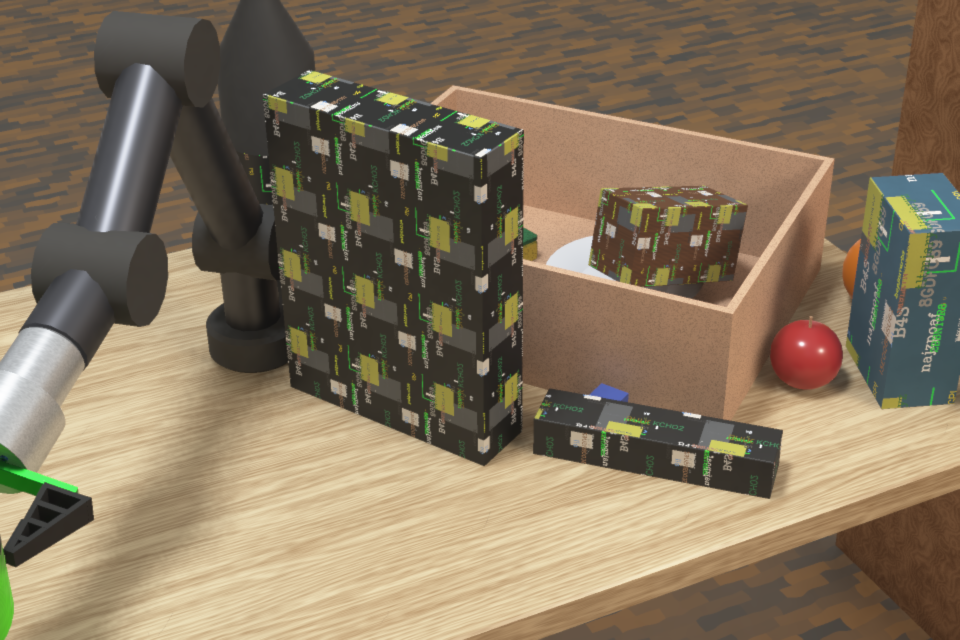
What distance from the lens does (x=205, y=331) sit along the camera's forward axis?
54.62 inches

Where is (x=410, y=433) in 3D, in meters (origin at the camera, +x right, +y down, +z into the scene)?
(-0.057, 0.094, 1.246)

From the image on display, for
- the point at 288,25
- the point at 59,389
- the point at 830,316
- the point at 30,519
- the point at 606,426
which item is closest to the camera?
the point at 30,519

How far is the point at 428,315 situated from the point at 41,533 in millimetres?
380

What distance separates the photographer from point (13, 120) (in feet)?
11.69

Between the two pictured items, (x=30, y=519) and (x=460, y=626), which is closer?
(x=30, y=519)

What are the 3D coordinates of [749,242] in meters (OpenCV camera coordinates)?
(0.265, -0.076, 1.482)

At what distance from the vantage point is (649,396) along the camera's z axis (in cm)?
125.6

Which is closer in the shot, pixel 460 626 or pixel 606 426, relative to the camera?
pixel 460 626

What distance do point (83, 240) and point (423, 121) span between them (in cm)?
26.6

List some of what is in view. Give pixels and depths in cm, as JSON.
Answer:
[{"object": "box", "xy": [658, 442], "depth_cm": 118.0}]

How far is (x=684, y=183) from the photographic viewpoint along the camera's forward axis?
1.48 meters

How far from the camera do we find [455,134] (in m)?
1.10

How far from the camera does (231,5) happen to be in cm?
418.5

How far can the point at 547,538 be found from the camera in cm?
113.9

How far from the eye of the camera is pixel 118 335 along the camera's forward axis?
4.538 feet

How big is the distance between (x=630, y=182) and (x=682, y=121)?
6.760 feet

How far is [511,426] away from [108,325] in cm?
36.8
